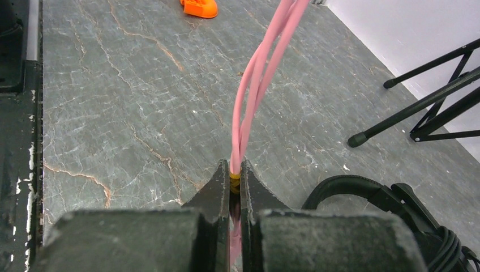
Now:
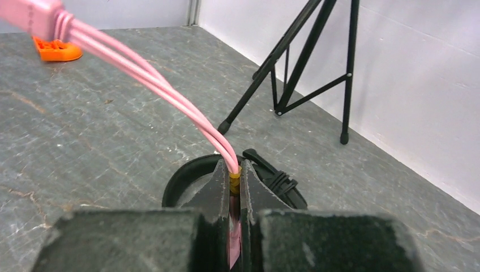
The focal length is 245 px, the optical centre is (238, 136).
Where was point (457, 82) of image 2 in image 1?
out of view
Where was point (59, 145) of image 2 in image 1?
[194, 111]
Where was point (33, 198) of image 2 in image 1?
[170, 166]
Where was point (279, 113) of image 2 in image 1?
[417, 139]
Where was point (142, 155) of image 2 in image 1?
[271, 148]
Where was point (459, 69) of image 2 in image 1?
out of view
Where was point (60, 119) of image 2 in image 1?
[196, 81]
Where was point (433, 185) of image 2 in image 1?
out of view
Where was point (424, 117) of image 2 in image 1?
out of view
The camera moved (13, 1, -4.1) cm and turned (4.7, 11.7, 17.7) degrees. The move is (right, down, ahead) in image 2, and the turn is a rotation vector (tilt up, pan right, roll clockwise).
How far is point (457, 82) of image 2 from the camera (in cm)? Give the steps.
Match in image 1: out of view, so can't triangulate
Depth: about 46.1 cm
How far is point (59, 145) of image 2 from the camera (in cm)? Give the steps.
Match in image 1: (194, 111)
Lens distortion: small
Corrected for the turn = (194, 111) rotated by (-4.7, -11.7, -17.7) degrees = (138, 153)
Shift in x = 138 - 59 = 79 px
Pixels from centre = 138 - 238 = -100 px
Depth = (focal length * move right - pixels from centre * move ahead) / shift = (245 * 13 - (-100) * (-4.1)) / 79 = (3185 - 410) / 79 = 2775 / 79 = 35.1 cm
